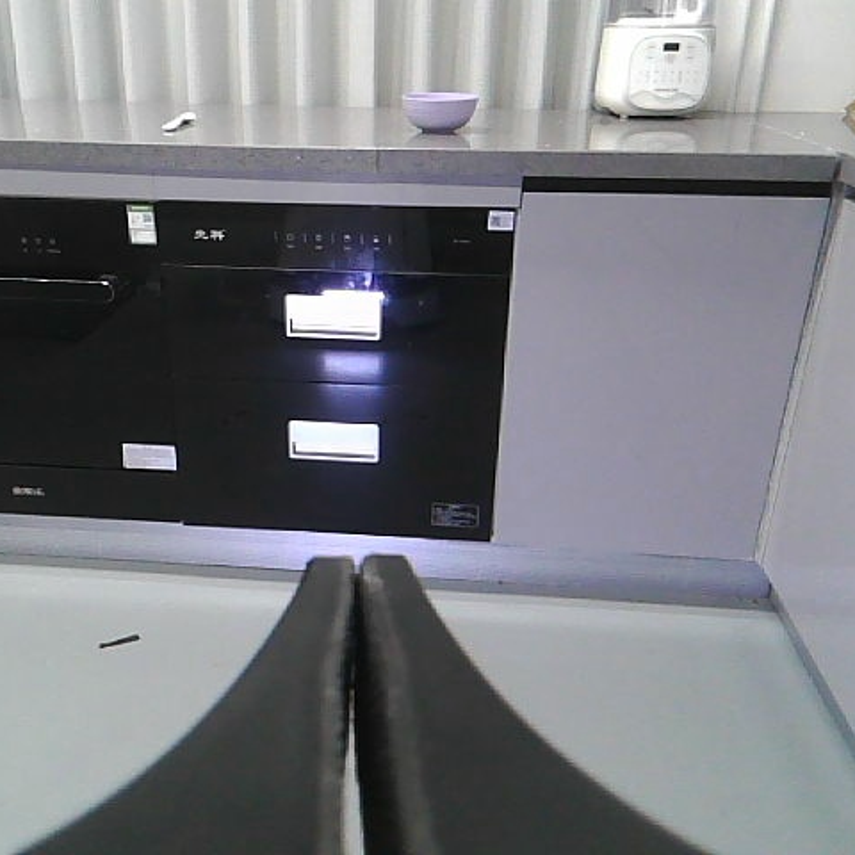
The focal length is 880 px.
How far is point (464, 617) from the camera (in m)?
1.62
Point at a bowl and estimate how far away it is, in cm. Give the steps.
Pixel: (433, 111)
Opposite edges: (405, 112), (472, 112)
Span in pixels = 472 - 405 = 67 px
Real span ~ 11.4 cm
Depth = focal length * real span / span in pixels = 880 * 11.4 / 67 = 149.7 cm
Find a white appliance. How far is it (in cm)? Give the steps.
Pixel: (654, 63)
Opposite edges: (599, 58), (711, 58)
Span in pixels = 711 - 599 = 112 px
Real span ~ 20.8 cm
Depth = focal length * real span / span in pixels = 880 * 20.8 / 112 = 163.4 cm
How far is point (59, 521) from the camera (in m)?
1.74
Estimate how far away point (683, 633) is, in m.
1.58
